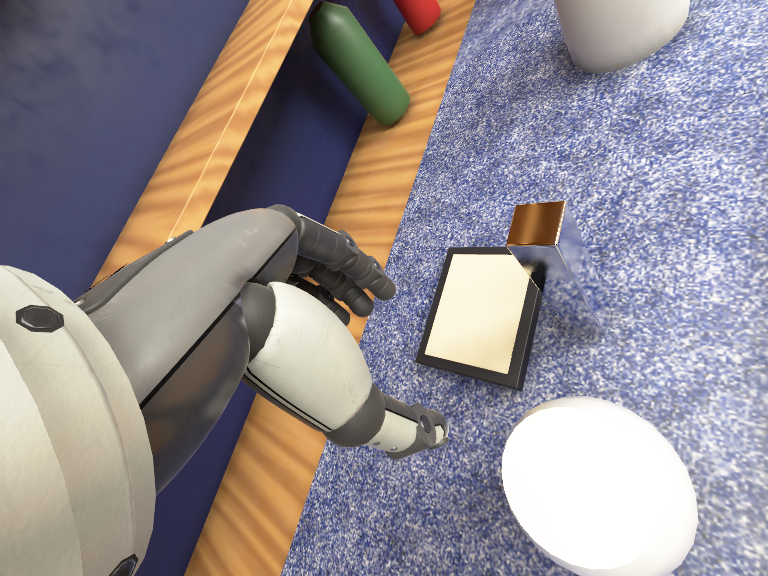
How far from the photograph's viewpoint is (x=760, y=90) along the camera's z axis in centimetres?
42.2

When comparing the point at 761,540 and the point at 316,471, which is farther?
the point at 316,471

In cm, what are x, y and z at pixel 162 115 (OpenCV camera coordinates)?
(-41.0, -32.0, 65.0)

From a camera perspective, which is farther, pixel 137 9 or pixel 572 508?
pixel 137 9

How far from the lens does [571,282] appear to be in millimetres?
311

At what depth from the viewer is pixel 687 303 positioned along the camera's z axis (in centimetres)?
38.5

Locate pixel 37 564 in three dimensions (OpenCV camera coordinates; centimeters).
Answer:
(-2.9, 2.3, 2.9)

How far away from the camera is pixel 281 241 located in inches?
3.76

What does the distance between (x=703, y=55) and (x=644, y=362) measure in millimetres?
437

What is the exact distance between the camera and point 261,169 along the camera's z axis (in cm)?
80.0

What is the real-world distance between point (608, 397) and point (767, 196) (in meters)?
0.275

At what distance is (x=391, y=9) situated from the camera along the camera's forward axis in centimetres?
107.1

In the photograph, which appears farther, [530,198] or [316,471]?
[316,471]

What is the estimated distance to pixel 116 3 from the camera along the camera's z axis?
59.0 centimetres

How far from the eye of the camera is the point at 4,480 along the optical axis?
2.8 centimetres

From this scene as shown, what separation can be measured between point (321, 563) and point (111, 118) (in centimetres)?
79.7

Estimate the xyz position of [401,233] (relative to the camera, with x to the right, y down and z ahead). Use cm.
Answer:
(3.5, -11.0, 70.9)

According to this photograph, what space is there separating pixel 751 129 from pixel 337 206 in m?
0.764

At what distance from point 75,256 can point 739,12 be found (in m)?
1.040

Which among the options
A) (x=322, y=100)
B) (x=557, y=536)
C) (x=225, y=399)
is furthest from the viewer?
(x=322, y=100)

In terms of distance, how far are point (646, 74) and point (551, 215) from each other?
0.444 metres

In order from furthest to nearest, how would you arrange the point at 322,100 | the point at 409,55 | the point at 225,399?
the point at 409,55, the point at 322,100, the point at 225,399

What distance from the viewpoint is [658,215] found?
0.436 m
